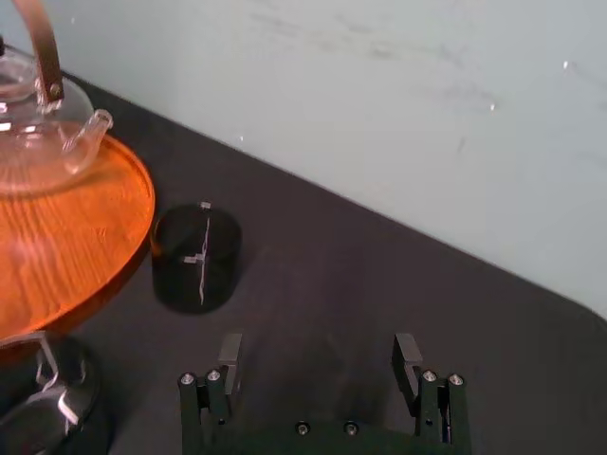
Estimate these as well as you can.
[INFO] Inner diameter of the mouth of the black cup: 6.1 centimetres
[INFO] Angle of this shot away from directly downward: 53 degrees
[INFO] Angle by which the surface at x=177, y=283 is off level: 89 degrees
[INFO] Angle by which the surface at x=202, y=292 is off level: 88 degrees
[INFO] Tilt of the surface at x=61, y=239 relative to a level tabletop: 1 degree
